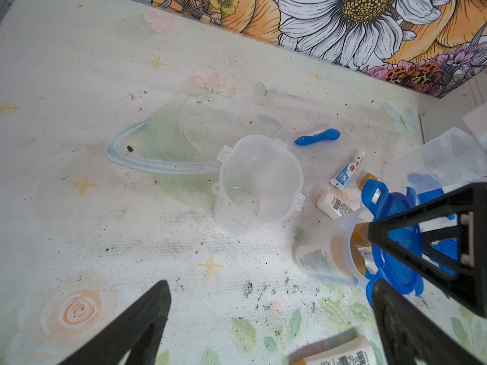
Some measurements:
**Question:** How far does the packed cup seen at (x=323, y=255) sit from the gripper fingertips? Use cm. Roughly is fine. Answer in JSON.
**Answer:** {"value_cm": 15}

